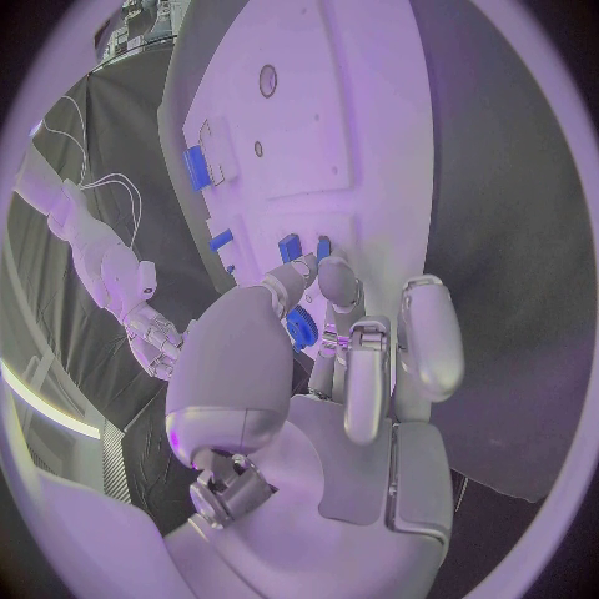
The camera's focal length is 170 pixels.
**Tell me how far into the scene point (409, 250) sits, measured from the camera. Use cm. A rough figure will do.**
Point (409, 250) sits about 10 cm away.

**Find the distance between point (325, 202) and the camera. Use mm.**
Depth: 126 mm.

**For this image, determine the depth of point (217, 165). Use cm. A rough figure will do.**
Roughly 18 cm.

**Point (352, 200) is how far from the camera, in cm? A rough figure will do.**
Its depth is about 11 cm.

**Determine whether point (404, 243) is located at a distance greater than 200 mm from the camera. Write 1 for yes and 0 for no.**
0

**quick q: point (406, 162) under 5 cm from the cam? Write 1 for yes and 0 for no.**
0

